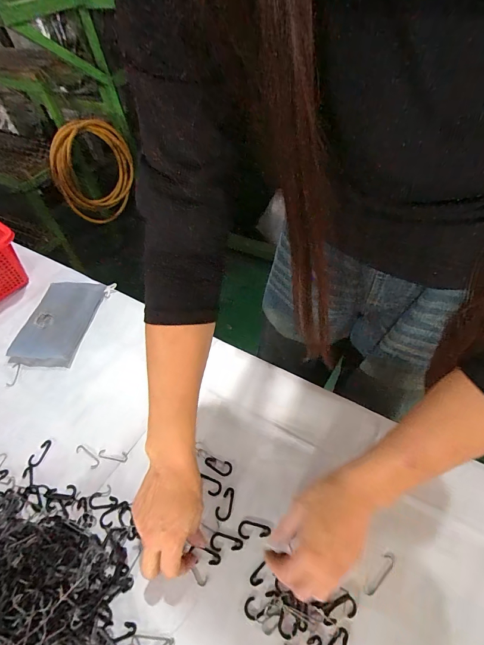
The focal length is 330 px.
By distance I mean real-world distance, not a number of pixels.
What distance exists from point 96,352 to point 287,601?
436mm

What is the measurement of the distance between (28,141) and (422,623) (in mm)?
2428

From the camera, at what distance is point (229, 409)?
47.5 centimetres

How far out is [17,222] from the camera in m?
1.38

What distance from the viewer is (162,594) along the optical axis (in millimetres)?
354

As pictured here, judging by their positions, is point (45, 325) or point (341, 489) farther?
point (45, 325)

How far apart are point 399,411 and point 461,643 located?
0.906ft

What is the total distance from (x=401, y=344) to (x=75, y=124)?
4.683ft

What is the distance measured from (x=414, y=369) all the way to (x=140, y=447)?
39.1cm

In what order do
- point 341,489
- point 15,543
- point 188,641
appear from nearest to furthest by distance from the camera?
point 341,489
point 188,641
point 15,543

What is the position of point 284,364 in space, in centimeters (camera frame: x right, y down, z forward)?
(8.6, 8.5, 67.6)

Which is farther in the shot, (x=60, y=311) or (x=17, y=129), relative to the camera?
(x=17, y=129)

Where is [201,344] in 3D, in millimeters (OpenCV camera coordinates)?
(-42, 23, 342)

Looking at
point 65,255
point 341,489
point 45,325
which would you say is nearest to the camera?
point 341,489

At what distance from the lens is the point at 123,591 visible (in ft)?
1.17

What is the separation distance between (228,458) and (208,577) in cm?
12.5

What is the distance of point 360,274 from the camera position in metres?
0.40

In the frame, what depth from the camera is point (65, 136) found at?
123.9cm

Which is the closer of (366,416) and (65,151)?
(366,416)

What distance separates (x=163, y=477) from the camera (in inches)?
13.16

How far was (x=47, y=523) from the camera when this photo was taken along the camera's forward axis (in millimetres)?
399

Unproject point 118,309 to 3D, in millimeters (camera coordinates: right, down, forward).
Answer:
(-231, -25, 625)

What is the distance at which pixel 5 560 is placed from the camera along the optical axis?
0.35 m
